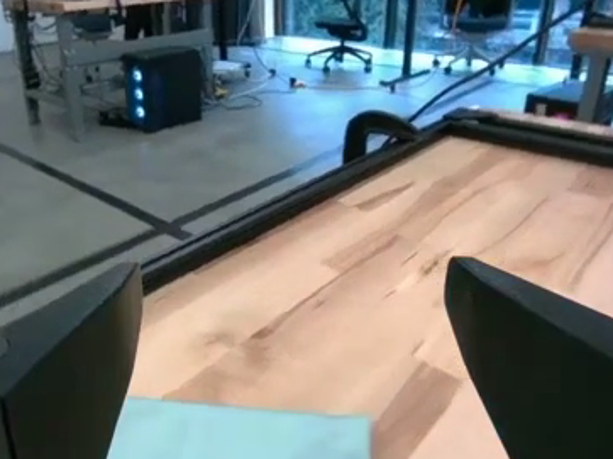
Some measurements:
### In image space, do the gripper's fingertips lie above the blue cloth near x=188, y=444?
Yes.

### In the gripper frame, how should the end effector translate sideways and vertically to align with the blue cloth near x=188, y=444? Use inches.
Left by 1.5 inches, down by 6.9 inches.

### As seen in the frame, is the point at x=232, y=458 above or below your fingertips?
Below.

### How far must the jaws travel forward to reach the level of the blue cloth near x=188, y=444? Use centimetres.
13.3 centimetres.

